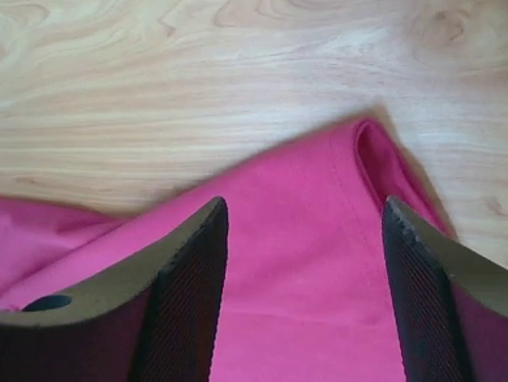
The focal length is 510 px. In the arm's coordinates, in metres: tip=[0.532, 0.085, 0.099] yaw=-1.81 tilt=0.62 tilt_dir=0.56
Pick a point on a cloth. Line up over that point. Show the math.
Cloth: pixel (308, 377)
Going straight down, the gripper lands at: (389, 119)
Offset right in the image ~ -0.042 m
Offset up in the image ~ -0.184 m
Image right, in the arm's axes = (cos(yaw), sin(yaw)) = (cos(-1.81), sin(-1.81)) = (-0.237, -0.972)
Image up, in the arm's axes = (-sin(yaw), cos(yaw)) = (0.972, -0.237)
Move = offset right * image right + offset up * image up = -0.042 * (-0.237, -0.972) + (-0.184) * (0.972, -0.237) = (-0.169, 0.084) m
New position = tip + move = (0.532, 0.085) + (-0.169, 0.084) = (0.363, 0.169) m
Distance to move = sqrt((-0.169)**2 + 0.084**2) = 0.189 m
Lined up before the move (within 0.02 m)? 0.189 >= 0.02, so no
